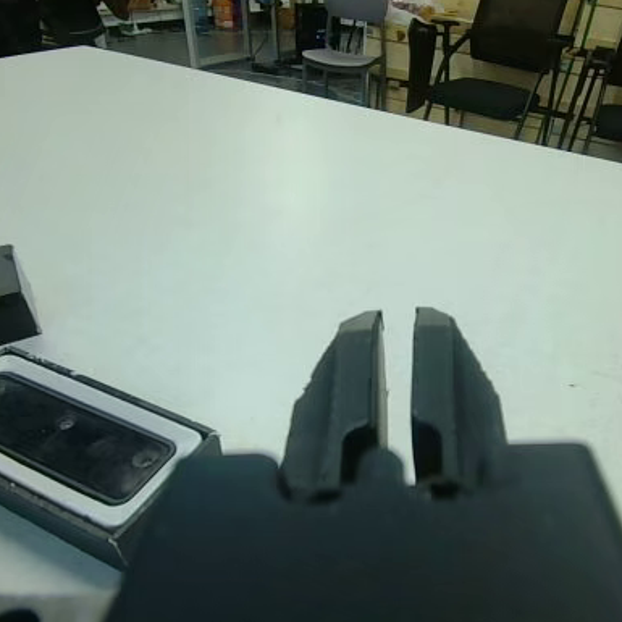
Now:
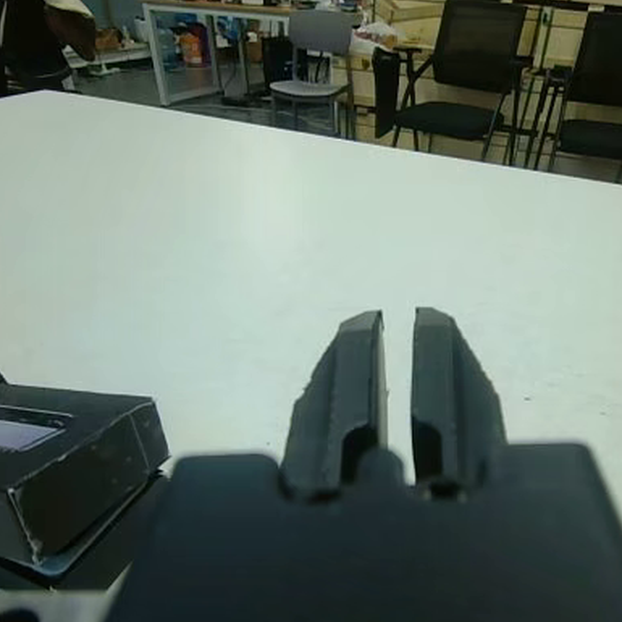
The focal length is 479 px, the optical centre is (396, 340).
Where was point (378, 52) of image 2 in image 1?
[415, 24]
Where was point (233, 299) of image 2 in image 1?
[274, 268]
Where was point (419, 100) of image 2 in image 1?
[453, 76]
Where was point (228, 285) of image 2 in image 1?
[269, 253]
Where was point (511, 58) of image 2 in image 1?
[551, 37]
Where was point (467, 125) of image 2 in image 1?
[501, 104]
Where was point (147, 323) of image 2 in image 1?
[190, 287]
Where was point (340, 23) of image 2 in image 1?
out of view
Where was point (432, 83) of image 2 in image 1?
[467, 58]
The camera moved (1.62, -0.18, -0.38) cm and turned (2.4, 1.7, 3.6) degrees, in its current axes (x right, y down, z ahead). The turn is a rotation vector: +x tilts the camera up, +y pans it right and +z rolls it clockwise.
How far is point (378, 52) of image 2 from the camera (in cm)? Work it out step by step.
Same point in image 1: (415, 24)
Lens distortion: small
With the camera's turn undone = (415, 24) rotated by (-2.4, -1.7, -3.6) degrees = (382, 52)
Shift in x = 382 − 378 = 4 px, too small to triangulate
Depth by eye ≈ 227.5 cm
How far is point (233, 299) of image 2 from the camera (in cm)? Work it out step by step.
Same point in image 1: (274, 268)
Lens distortion: small
With the camera's turn undone = (274, 268) rotated by (-2.4, -1.7, -3.6) degrees = (256, 296)
Shift in x = 256 − 233 = 23 px
Pixels from centre = 256 − 396 = -140 px
Depth = (focal length × move right − pixels from centre × move ahead) / shift = (479 × 1.62 − (-140) × (-0.38)) / 23 = (775.98 − 53.2) / 23 = 722.78 / 23 = 31.4 cm
